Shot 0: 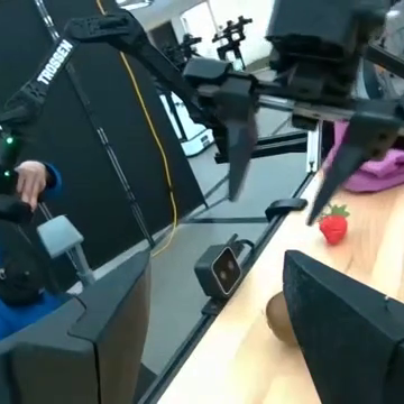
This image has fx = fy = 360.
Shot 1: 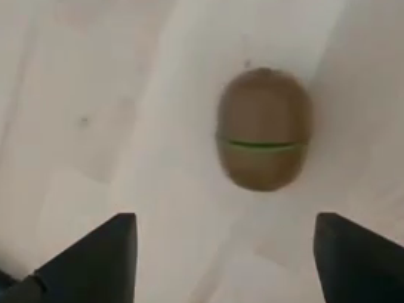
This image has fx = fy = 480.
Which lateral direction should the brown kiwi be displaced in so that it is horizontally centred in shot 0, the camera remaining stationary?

Left

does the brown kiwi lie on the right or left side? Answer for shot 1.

Right

